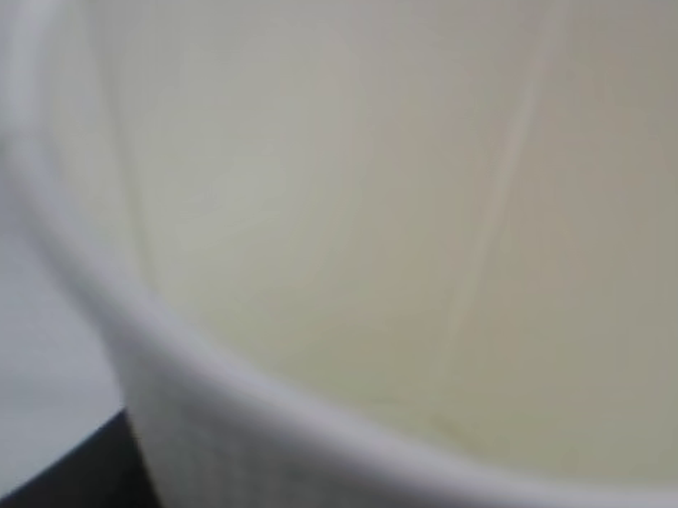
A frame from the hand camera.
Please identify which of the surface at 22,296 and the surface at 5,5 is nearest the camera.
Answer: the surface at 22,296
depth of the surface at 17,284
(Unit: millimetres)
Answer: 270 millimetres
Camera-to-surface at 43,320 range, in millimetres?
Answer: 261 millimetres
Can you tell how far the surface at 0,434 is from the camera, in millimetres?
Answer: 228 millimetres
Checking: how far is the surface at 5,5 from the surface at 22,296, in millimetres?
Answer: 230 millimetres
